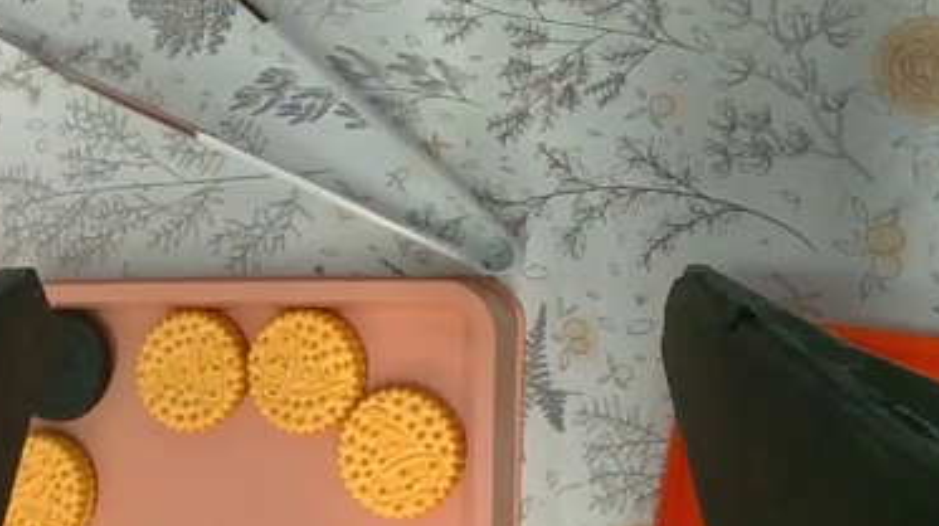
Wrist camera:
Question: If you cut the picture in two and binned the half without the golden cookie @ x=303, y=351, which half, left or right, did you bin?
Answer: Right

Question: After a 90-degree counterclockwise rotation of the image, is the black cookie @ x=81, y=351 positioned below or above the golden cookie @ x=303, y=351?
Answer: Below

